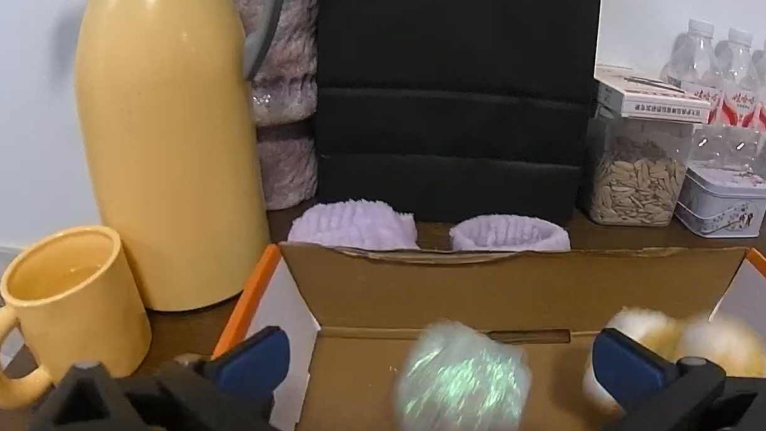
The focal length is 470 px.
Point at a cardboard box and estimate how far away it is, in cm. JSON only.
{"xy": [352, 310], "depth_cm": 29.2}
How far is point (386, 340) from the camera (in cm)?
29.8
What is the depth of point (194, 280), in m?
0.301
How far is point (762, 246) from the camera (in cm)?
44.1
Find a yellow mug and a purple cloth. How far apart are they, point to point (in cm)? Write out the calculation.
Yellow mug: pixel (70, 293), depth ~ 19.9 cm
Purple cloth: pixel (481, 231), depth ~ 34.8 cm
Difference across the image ~ 24.1 cm
Depth difference = 34.8 - 19.9 = 14.9 cm
Distance = sqrt(difference across the image**2 + depth difference**2) = sqrt(24.1**2 + 14.9**2) = 28.3 cm
